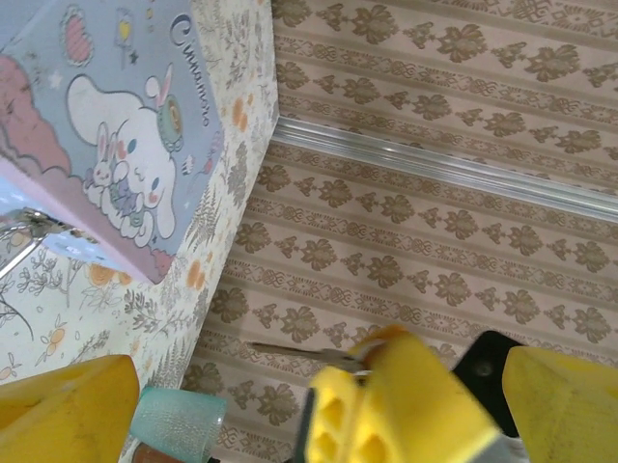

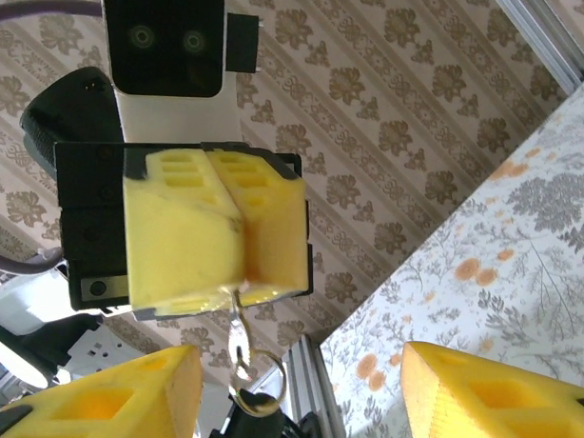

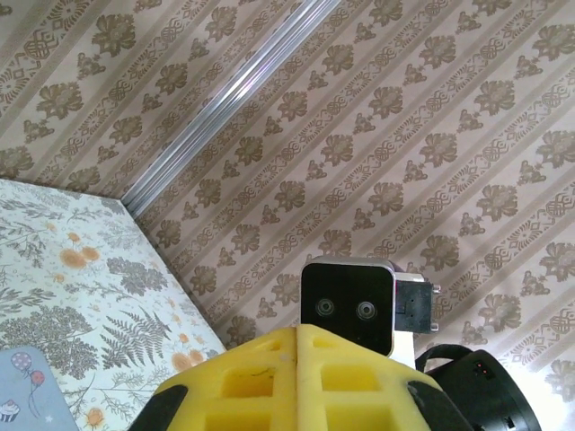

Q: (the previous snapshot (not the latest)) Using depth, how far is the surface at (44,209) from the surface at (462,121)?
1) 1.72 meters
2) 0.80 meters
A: 2
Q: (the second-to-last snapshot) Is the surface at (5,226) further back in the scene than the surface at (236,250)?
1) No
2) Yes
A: 2
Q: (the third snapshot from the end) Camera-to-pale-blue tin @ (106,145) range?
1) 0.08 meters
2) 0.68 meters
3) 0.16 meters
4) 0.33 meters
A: 3
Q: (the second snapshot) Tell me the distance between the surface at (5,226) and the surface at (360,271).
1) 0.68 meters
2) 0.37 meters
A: 1
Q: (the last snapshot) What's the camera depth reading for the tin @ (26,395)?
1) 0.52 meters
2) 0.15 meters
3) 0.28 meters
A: 3
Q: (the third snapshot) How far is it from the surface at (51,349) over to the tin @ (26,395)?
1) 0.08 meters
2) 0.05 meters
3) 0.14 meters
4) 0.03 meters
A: 3
